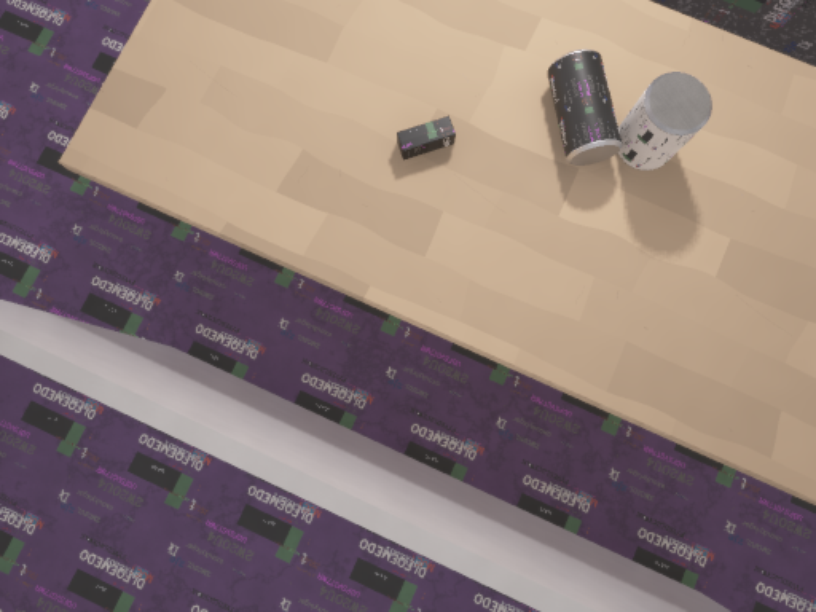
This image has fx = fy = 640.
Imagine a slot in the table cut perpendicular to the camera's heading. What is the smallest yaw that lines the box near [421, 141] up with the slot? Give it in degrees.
about 19°

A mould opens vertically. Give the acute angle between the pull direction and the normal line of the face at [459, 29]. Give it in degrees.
about 0°

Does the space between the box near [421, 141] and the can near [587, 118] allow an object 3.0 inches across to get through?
yep

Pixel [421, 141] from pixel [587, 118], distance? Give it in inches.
about 7.6 inches

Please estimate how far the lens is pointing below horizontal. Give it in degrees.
about 81°

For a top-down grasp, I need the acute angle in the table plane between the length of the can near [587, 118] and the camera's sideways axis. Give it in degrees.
about 80°

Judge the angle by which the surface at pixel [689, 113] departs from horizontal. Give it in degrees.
about 0°

